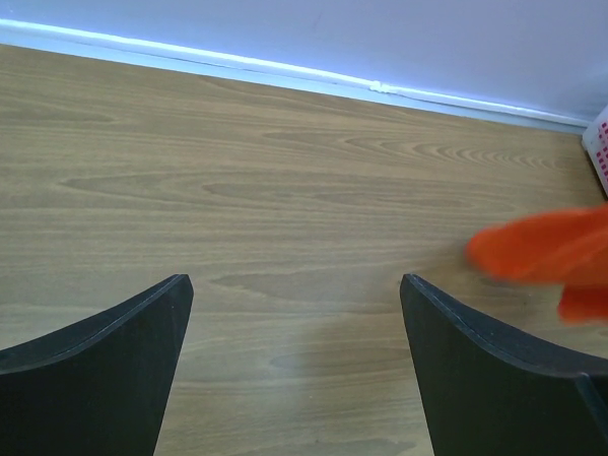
Input: I'd like to know which is nearer the camera: the surface at [364, 316] or the surface at [591, 25].
[A] the surface at [364, 316]
[B] the surface at [591, 25]
Output: A
Input: Which is nearest the camera out of the surface at [535, 152] and the surface at [258, 54]?
[A] the surface at [258, 54]
[B] the surface at [535, 152]
Output: A
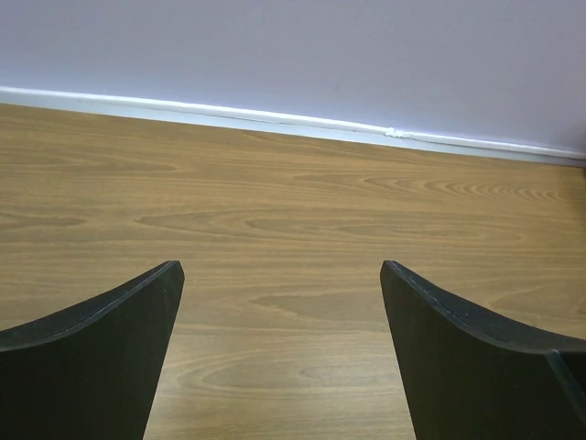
Input: I'd like to know which is nearer the camera: the surface at [43, 402] or the surface at [373, 226].
[A] the surface at [373, 226]
[B] the surface at [43, 402]
Output: B
Input: Which is nearest the camera out of the surface at [125, 237] and the surface at [423, 274]?
[A] the surface at [125, 237]
[B] the surface at [423, 274]
Output: A
